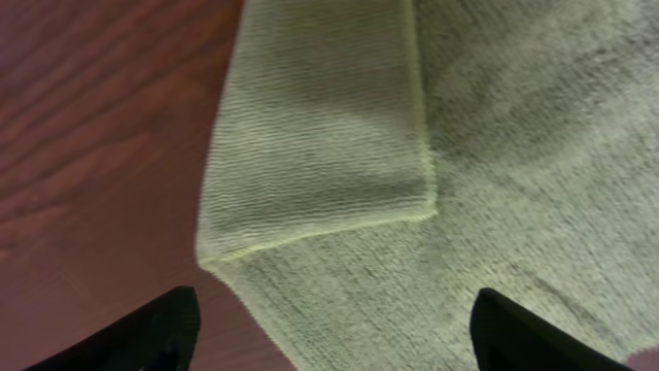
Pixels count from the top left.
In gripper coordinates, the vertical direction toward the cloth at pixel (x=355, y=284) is down.
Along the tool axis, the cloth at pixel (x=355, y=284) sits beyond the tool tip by 6.7 cm.
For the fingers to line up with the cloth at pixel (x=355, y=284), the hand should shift 1.4 cm to the right.
